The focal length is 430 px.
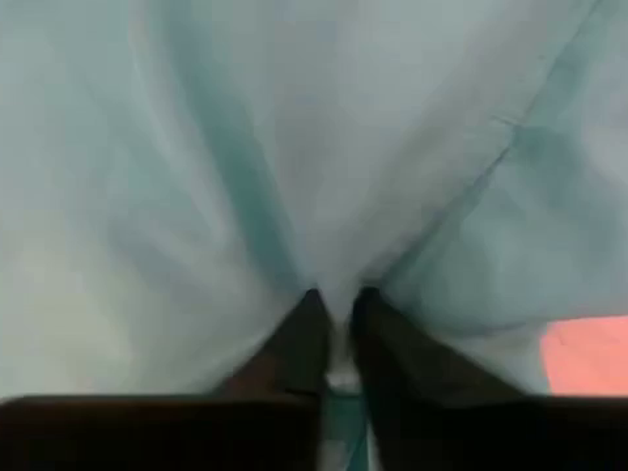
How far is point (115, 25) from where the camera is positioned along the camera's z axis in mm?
97

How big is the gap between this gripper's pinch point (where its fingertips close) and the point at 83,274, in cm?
7.0

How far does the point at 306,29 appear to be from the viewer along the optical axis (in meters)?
0.093

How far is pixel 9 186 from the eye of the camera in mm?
108

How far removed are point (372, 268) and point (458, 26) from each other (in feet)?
0.194

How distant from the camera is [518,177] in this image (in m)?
0.102

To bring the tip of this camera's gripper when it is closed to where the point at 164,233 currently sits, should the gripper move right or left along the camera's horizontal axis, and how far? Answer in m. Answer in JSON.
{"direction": "left", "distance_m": 0.045}

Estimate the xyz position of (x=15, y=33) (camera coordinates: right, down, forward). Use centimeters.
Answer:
(-7.4, -5.0, 10.0)

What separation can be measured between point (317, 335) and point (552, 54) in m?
0.081

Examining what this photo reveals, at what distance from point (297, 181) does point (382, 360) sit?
1.98 inches

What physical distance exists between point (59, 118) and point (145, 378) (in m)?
0.074

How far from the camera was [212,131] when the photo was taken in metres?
0.102

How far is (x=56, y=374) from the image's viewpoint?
118mm

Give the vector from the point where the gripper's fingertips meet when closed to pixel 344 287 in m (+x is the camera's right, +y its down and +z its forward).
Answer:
(0.001, -0.005, 0.001)

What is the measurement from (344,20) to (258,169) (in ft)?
0.127

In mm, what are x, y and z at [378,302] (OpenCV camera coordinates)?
(14, 15, 94)

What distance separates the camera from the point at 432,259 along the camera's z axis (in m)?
0.108

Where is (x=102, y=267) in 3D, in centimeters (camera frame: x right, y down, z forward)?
(-5.7, 0.9, 11.1)

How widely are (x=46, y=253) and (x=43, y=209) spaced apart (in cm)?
1.2

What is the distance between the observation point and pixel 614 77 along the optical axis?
92 mm

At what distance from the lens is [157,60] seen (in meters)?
0.098
